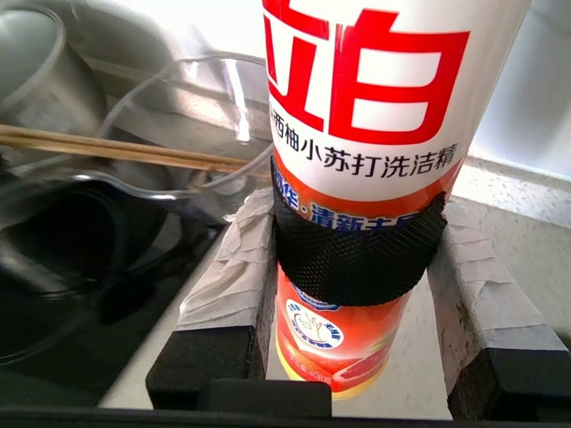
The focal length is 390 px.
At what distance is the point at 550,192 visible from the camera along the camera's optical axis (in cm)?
30.3

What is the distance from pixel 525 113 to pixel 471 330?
271 millimetres

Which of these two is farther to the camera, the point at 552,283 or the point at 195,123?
the point at 195,123

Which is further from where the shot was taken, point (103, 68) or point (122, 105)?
point (103, 68)

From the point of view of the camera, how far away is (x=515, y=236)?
1.051 ft

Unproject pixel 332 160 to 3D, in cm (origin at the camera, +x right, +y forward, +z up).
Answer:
(1.0, 8.3, 1.2)

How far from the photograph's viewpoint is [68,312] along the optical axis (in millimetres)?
352

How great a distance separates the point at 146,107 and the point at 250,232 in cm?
35.5

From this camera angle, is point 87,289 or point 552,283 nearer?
point 552,283

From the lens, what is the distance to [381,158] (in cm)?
8.0

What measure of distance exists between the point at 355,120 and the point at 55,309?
372mm

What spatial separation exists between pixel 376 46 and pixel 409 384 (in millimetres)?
255

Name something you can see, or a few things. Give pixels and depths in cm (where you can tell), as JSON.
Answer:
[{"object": "orange-and-white detergent bottle", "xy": [372, 119], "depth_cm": 7.3}, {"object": "clear glass bowl", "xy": [111, 119]}]

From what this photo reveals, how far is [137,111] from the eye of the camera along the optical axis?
1.324ft

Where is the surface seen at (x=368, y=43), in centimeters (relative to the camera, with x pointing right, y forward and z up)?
(1.4, 6.4, 2.9)

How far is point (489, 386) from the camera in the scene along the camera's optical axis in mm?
74

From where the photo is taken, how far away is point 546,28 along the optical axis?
0.788 ft

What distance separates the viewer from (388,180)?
8.4 centimetres
